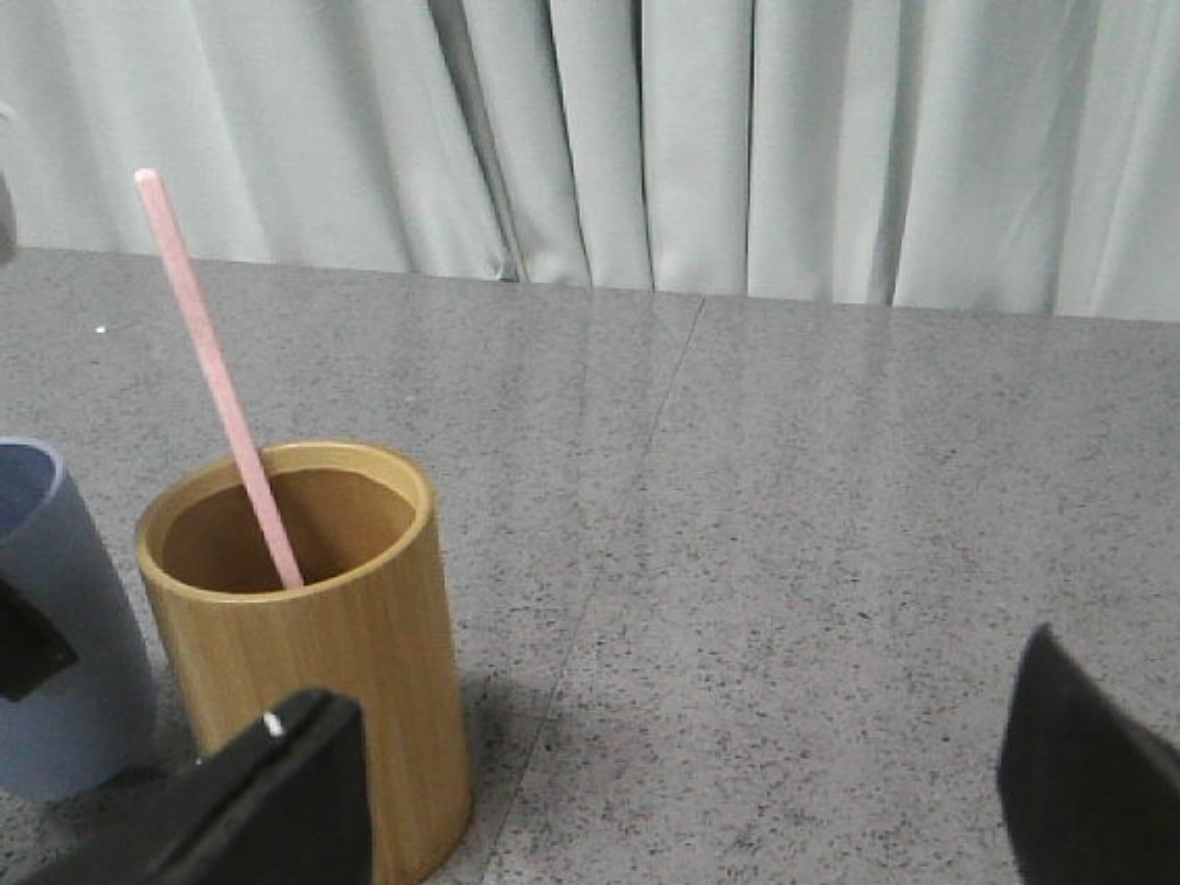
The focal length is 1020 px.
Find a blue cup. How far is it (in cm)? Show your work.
Location: (75, 680)
Edge pixels: (77, 493), (77, 792)
Size in pixels = 792 - 493 = 299 px
Actual size ≈ 10.1 cm
Distance from the camera = focal length × actual size / size in pixels = 1020 × 10.1 / 299 = 34.5 cm
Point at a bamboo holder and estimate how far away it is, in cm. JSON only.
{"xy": [366, 632], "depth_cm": 28.0}
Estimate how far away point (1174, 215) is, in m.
0.687
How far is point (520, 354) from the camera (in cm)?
68.6
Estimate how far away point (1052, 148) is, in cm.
68.8
